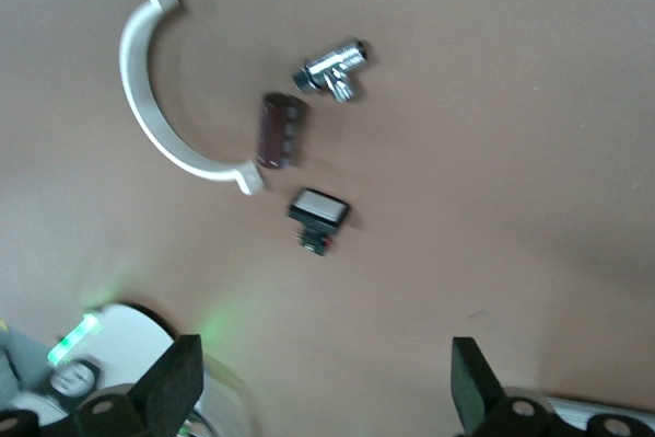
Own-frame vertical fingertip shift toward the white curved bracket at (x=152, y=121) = Up
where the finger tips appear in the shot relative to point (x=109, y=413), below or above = Above
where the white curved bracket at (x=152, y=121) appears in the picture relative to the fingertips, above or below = Above
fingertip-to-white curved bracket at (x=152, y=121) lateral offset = 18.6 cm to the left
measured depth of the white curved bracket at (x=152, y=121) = 41.1 cm
